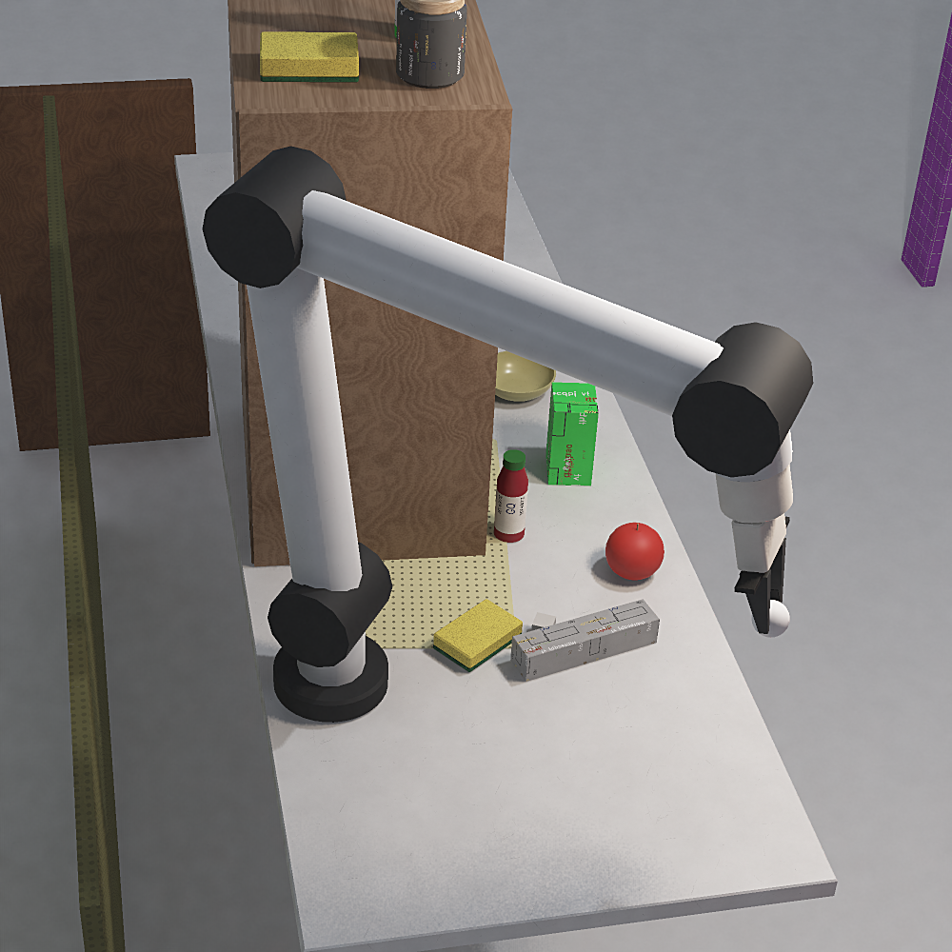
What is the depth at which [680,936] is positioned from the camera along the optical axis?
3.099 metres

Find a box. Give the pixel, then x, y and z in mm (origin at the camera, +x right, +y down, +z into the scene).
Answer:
(584, 640), at (135, 205, 2349)

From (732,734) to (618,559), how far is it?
0.306 m

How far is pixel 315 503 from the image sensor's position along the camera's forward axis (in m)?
2.115

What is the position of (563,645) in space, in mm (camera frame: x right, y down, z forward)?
(108, 212, 2339)

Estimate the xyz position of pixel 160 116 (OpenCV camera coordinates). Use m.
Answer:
(-0.620, -0.706, 3.689)

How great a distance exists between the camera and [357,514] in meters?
2.468

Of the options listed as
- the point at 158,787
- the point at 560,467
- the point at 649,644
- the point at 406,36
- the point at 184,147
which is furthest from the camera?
the point at 184,147

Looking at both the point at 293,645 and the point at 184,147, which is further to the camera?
the point at 184,147

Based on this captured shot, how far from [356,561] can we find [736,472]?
55.5 centimetres

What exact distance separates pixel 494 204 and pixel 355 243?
0.362 meters

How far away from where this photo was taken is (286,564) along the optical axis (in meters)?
2.502

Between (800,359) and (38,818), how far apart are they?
1.906m

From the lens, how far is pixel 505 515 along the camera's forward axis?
8.320 feet

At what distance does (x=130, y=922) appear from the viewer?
3.072 meters

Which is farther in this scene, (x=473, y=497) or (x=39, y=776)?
(x=39, y=776)

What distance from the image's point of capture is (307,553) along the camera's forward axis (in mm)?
2157

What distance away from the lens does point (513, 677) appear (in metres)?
2.349
